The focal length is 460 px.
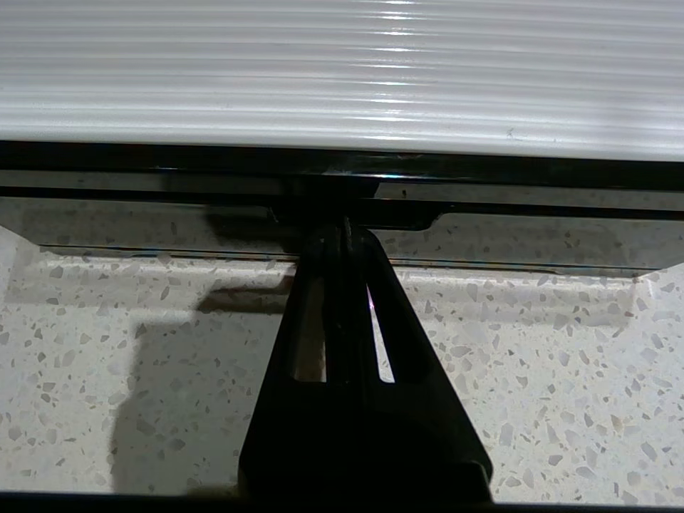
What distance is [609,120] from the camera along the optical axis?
122 millimetres

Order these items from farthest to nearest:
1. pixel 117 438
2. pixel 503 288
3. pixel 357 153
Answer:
pixel 503 288, pixel 117 438, pixel 357 153

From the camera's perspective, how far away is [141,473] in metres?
0.146

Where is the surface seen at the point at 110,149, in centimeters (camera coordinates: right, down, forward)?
(-5.6, -2.6, 10.8)

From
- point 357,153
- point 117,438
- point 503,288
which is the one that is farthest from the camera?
point 503,288

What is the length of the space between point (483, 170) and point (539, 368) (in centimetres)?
8.6

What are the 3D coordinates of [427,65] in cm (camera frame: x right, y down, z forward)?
(2.2, -5.0, 12.4)

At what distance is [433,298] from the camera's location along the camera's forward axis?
172mm

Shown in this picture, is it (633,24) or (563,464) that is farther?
(563,464)

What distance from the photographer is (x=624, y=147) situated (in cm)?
12.0

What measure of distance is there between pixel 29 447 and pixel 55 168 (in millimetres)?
101

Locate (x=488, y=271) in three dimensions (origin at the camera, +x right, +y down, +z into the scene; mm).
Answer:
(54, 5, 177)

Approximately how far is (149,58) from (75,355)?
10.5cm

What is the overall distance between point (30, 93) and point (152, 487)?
122 millimetres

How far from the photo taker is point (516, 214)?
13.0cm

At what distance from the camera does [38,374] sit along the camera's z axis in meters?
0.153

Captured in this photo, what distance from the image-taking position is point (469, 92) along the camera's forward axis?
0.403 ft

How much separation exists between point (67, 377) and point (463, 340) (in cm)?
13.9

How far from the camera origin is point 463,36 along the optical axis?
127 millimetres

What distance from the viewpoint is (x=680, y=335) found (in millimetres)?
174

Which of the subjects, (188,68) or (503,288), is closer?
(188,68)

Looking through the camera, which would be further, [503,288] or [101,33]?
[503,288]
